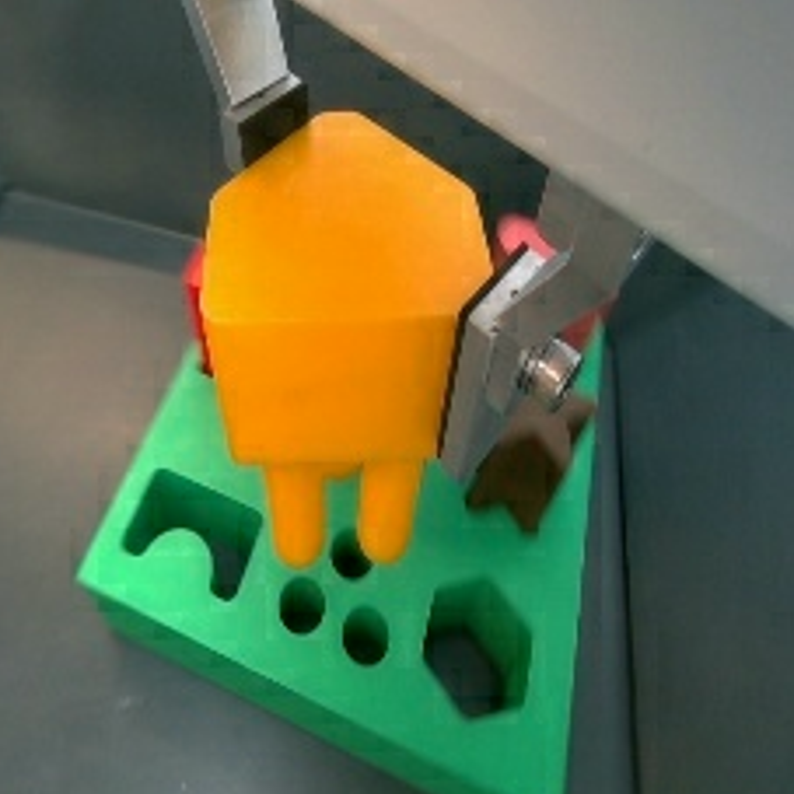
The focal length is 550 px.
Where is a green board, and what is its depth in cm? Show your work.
Position in the image: (519, 627)
Opposite edges: (93, 544), (574, 636)
Size in pixels = √((574 - 93)² + (636 - 544)²) = 490 px
Actual size ≈ 23.2 cm
Distance from the camera = focal length · actual size / size in pixels = 550 · 23.2 / 490 = 26.0 cm
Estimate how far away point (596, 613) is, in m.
0.31
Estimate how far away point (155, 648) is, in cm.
28.6
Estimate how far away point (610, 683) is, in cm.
29.5
